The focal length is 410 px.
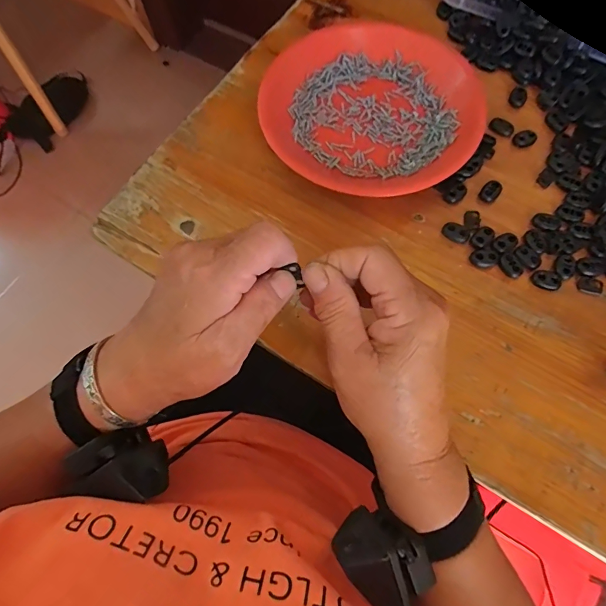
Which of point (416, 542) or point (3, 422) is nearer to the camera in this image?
point (416, 542)

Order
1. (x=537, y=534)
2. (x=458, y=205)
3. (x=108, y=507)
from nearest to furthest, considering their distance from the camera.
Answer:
(x=108, y=507) < (x=458, y=205) < (x=537, y=534)

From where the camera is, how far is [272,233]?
216 millimetres

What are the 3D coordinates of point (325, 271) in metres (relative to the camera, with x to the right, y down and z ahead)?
(0.012, -0.017, 0.222)

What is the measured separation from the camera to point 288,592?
7.66 inches

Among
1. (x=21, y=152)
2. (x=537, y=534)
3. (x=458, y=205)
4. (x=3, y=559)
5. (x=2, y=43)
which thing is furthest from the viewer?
(x=21, y=152)

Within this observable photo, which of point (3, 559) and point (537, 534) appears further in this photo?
point (537, 534)

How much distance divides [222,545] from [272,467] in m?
0.102

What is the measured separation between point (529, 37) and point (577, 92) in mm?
70

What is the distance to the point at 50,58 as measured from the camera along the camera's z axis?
4.653 ft

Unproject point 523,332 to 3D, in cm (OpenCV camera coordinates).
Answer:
(16.9, 2.2, 31.5)

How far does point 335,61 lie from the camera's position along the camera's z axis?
1.312 feet

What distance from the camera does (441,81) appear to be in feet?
1.278

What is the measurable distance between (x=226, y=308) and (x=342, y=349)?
6.3 centimetres

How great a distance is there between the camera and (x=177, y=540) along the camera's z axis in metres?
0.210

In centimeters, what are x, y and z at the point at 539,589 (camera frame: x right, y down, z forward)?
(30.6, 37.2, 53.4)

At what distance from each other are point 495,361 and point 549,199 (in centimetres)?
15.5

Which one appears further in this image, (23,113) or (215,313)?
(23,113)

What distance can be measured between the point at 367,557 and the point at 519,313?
0.212 meters

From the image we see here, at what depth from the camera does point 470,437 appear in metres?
0.292

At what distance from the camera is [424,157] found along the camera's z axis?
0.361 meters

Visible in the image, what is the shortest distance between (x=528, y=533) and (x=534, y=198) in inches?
19.30

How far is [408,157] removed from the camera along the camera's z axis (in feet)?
1.198
